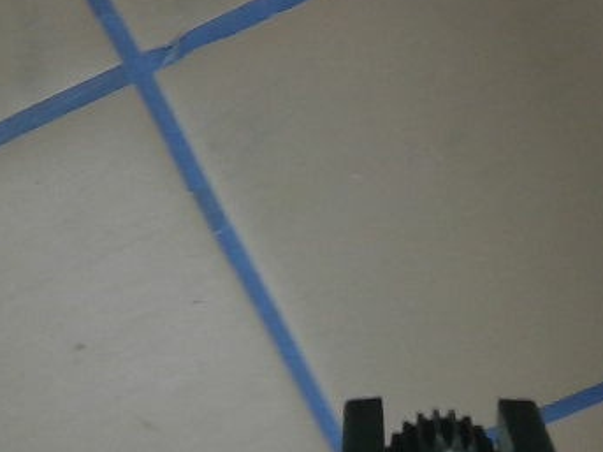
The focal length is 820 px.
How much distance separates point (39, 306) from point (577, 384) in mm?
269

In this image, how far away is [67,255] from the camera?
409 mm

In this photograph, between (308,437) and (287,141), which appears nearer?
(287,141)

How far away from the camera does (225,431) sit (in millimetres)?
433

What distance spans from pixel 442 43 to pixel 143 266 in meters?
0.178

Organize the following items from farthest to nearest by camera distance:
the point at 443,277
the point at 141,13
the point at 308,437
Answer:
the point at 308,437
the point at 443,277
the point at 141,13

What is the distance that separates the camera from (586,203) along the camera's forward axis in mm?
376

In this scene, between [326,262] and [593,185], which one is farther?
[326,262]

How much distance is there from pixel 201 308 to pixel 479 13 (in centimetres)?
19.4

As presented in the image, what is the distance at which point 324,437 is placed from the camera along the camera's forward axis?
1.406 feet

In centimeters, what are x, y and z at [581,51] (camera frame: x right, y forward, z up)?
(12.5, 35.4, 7.8)

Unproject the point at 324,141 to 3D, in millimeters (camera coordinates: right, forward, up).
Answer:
(11, 379, 39)

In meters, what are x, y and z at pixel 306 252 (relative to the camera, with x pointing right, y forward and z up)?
(0.003, 0.397, -0.013)

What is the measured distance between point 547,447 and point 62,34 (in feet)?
1.014

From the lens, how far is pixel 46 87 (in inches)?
15.09

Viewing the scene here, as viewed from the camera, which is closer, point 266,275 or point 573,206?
point 573,206

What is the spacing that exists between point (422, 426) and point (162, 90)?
267 millimetres

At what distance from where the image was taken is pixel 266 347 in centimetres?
41.5

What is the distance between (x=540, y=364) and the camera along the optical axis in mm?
405

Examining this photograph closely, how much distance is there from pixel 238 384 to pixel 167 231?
8.6cm

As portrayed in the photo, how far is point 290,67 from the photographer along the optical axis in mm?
369

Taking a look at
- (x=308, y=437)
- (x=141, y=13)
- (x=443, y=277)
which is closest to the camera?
(x=141, y=13)

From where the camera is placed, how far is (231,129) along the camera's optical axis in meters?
0.381
